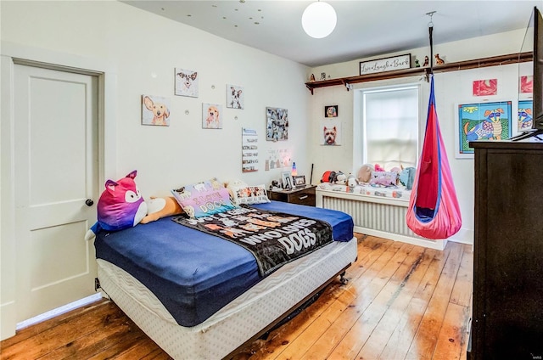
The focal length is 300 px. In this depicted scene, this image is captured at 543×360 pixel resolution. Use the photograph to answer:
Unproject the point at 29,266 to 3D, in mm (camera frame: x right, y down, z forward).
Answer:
(-1864, 663, 2295)

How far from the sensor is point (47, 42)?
2.24 m

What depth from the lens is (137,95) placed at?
2789 mm

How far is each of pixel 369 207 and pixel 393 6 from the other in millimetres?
2488

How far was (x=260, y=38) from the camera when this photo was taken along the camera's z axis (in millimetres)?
3570

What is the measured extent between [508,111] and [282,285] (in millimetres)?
3315

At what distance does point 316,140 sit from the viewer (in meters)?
5.05

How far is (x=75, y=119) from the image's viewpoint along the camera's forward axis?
2.47 meters

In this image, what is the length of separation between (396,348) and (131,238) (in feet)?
6.45

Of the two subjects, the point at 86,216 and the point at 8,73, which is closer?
the point at 8,73

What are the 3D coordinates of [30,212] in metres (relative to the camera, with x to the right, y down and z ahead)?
(-1.83, 0.25, 2.27)

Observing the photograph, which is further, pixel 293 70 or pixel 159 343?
pixel 293 70

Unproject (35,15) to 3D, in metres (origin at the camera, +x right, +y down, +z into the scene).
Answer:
(-1.72, -1.20, 2.18)

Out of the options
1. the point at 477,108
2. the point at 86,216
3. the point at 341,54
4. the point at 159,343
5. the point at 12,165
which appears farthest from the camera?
the point at 341,54

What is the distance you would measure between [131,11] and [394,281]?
11.5 feet

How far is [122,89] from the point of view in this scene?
269 centimetres

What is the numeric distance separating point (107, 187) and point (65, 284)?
0.92m

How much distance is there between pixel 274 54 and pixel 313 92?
3.58 feet

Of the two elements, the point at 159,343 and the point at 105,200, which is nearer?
the point at 159,343

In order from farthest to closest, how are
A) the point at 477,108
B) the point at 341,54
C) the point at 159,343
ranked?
the point at 341,54 > the point at 477,108 > the point at 159,343

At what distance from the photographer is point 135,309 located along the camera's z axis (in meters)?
2.00

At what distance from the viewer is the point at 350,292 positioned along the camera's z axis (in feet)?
8.73

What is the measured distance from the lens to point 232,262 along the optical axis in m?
1.78
